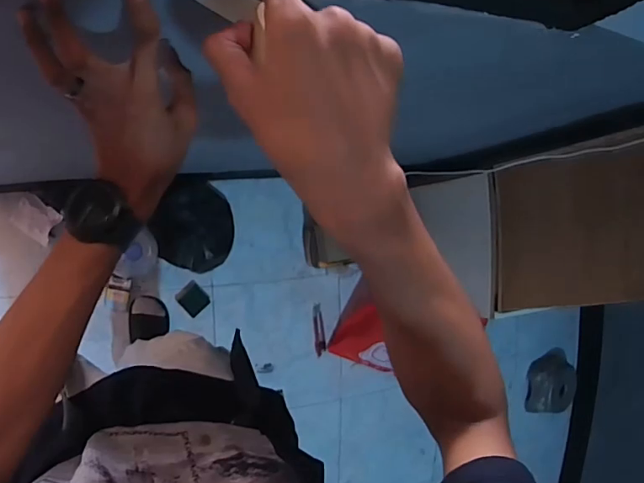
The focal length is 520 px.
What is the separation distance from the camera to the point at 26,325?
32.6 centimetres

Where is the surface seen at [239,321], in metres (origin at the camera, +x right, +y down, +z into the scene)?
(-0.226, 0.222, 1.434)

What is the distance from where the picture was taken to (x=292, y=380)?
1518 millimetres

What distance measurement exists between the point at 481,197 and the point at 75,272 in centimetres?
109.8

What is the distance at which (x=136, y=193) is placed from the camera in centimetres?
37.4

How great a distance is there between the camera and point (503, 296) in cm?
119.7

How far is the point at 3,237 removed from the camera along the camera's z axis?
3.897ft

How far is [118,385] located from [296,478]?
10.12 inches

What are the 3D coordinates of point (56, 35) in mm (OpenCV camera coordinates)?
(-168, -139, 291)

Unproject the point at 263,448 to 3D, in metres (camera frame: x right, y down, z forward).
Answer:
(-0.038, 0.164, 0.393)

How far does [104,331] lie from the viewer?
4.219 ft

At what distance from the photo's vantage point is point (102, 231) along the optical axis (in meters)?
0.353

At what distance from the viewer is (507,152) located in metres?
1.092

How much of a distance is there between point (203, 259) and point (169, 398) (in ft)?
2.876

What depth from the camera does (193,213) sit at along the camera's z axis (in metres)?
1.291
